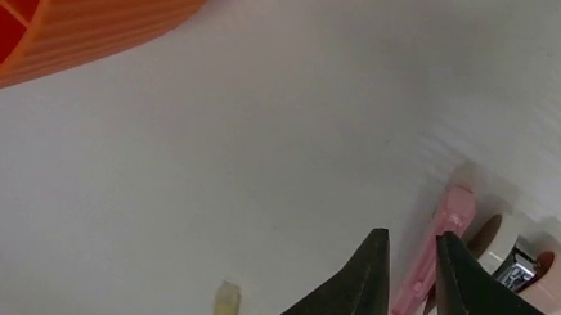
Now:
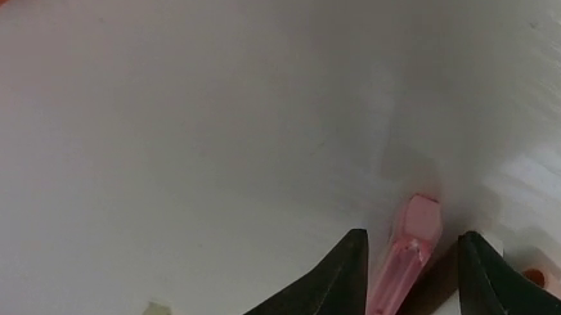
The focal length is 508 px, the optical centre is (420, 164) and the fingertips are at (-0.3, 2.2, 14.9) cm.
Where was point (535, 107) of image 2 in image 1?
[550, 117]
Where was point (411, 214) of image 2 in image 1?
[450, 200]
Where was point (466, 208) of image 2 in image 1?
[493, 197]
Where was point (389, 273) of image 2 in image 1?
[428, 248]
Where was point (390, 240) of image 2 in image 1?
[433, 219]
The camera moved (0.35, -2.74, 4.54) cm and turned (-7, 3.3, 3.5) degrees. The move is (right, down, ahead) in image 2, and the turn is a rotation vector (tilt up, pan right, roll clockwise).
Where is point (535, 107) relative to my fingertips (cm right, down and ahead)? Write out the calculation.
Match in image 1: (550, 117)
Lens distortion: small
Without the rotation = (550, 117) rotated by (7, -3.3, -3.5) degrees = (516, 47)
Shift in y = 47 - 107 = -60 px
Pixels from centre = 47 - 164 = -117 px
Depth = (focal length * move down - pixels from centre * move ahead) / shift = (508 * (-2.74) - (-117) * 4.54) / (-60) = (-1391.92 - (-531.18)) / (-60) = -860.74 / (-60) = 14.3 cm
Right of the camera = (x - centre x) * depth / focal length = (535 - 420) * 14.3 / 508 = 3.2 cm
Down from the camera = (y - centre y) * depth / focal length = (107 - 164) * 14.3 / 508 = -1.6 cm
Offset = (right, down, depth) - fingertips = (3.2, -1.6, 14.3) - (-0.3, 2.2, 14.9) = (3.5, -3.8, -0.6) cm
Would closing now pinch that exact spot? no
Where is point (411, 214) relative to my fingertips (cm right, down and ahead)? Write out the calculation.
Match in image 1: (450, 200)
Lens distortion: small
Without the rotation = (450, 200) rotated by (7, -3.3, -3.5) degrees = (421, 137)
Shift in y = 137 - 214 = -77 px
Pixels from centre = 137 - 164 = -27 px
Depth = (focal length * move down - pixels from centre * move ahead) / shift = (508 * (-2.74) - (-27) * 4.54) / (-77) = (-1391.92 - (-122.58)) / (-77) = -1269.34 / (-77) = 16.5 cm
Right of the camera = (x - centre x) * depth / focal length = (411 - 420) * 16.5 / 508 = -0.3 cm
Down from the camera = (y - centre y) * depth / focal length = (214 - 164) * 16.5 / 508 = 1.6 cm
Offset = (right, down, depth) - fingertips = (-0.3, 1.6, 16.5) - (-0.3, 2.2, 14.9) = (0.0, -0.6, 1.6) cm
Would closing now pinch that exact spot? maybe
